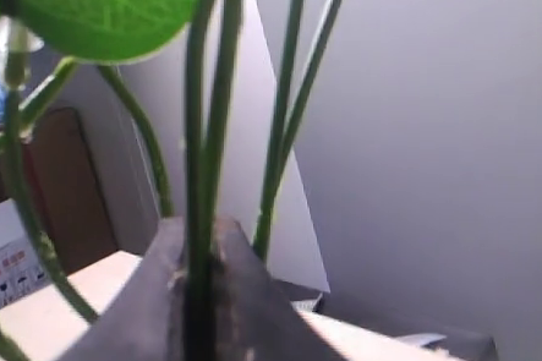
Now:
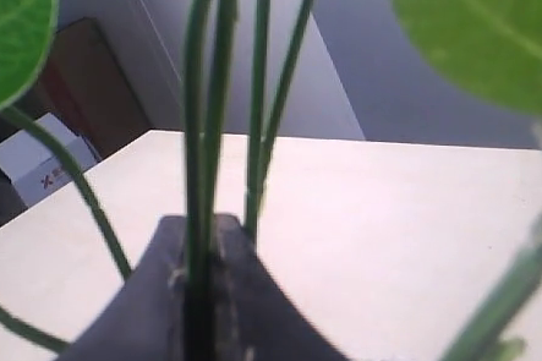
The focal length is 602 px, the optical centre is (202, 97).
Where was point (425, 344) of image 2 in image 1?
out of view
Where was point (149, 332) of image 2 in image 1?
on the gripper
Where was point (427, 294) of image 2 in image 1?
out of view
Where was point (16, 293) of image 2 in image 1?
out of view
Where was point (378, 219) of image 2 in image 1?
out of view
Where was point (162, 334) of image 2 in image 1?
on the gripper
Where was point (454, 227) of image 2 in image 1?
out of view
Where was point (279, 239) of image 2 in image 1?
out of view
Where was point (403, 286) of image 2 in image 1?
out of view
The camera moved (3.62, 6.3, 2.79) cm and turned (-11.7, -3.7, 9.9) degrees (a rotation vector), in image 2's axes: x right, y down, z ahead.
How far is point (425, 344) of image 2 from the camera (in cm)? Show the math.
Match in image 1: out of view, so can't triangulate
Depth by eye ≈ 27.5 cm
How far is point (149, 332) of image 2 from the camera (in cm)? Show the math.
Match in image 1: it moves with the camera, so can't triangulate
Depth by eye ≈ 7.6 cm
